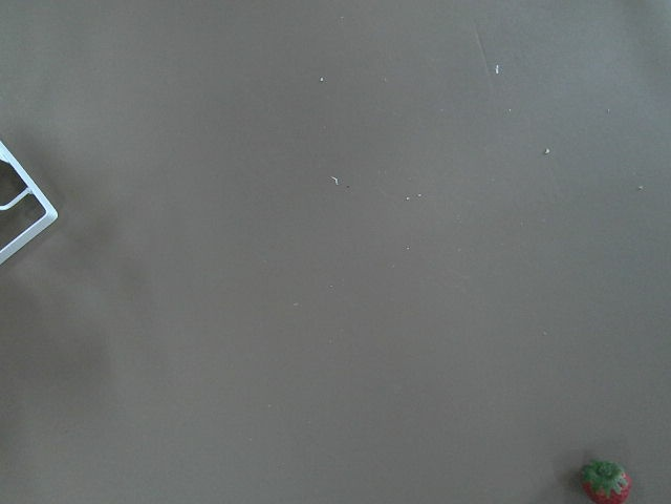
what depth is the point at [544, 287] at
About 38.9 cm from the camera.
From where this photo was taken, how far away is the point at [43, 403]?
Estimated at 37.7 cm.
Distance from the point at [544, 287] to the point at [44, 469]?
41.4 cm or so.
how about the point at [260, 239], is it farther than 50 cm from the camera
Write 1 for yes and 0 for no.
0
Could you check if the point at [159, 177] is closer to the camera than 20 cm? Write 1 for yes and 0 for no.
0
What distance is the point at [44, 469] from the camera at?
Roughly 37.1 cm from the viewpoint.
